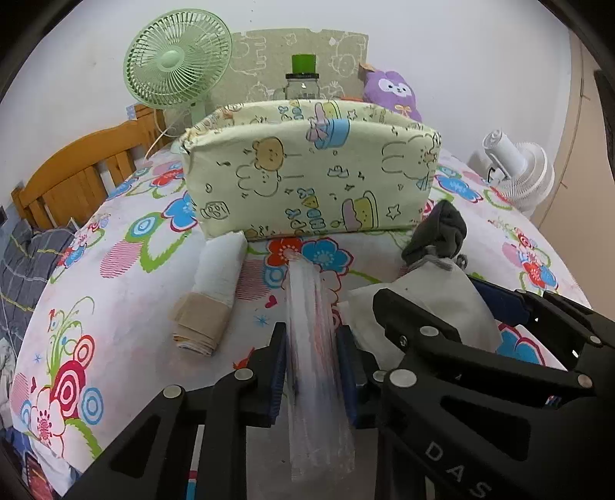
The distance between the camera and point (320, 407) comes out to 8.0 cm.
From the lens, point (189, 419) is about 5.8 cm away.
The depth of point (201, 299) exceeds that of point (282, 375) by 6.1 cm.
The distance from the camera to point (495, 234) is 22.2 cm.
Comparing point (235, 342) and point (150, 206), the more distant object is point (150, 206).
Point (150, 206) and point (282, 375) are 29.5 cm apart.
